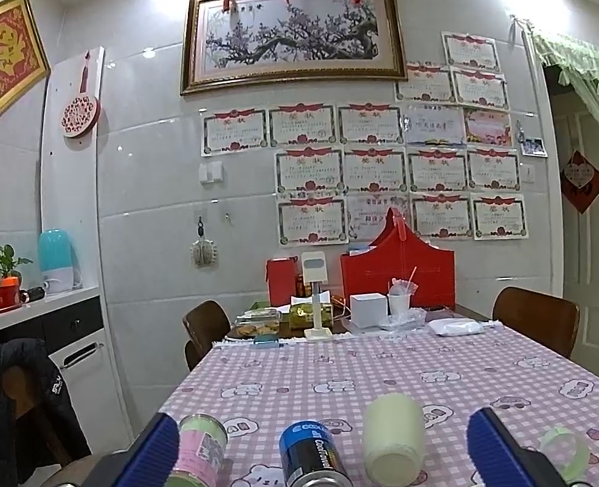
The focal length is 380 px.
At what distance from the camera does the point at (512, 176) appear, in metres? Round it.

That's 1.46 m.

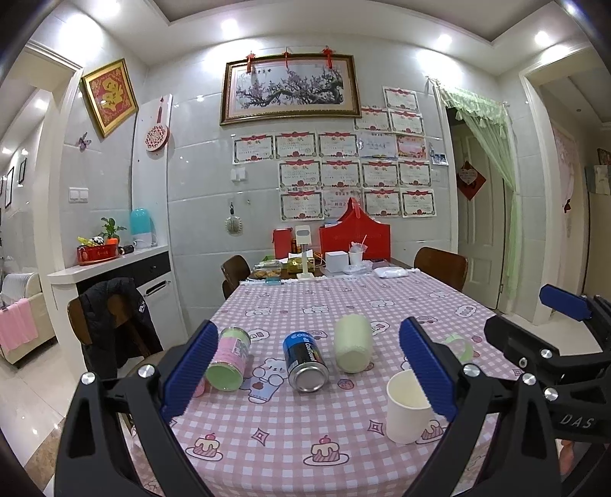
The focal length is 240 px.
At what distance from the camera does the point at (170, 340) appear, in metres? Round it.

That's 1.37 m.

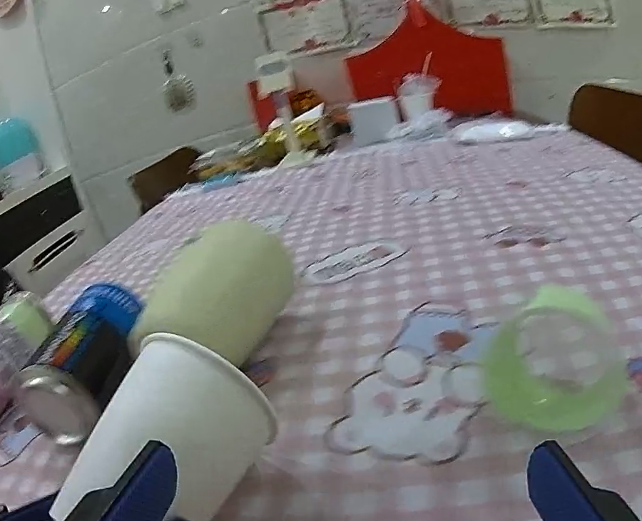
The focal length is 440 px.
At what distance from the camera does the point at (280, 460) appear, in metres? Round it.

That's 0.19 m.

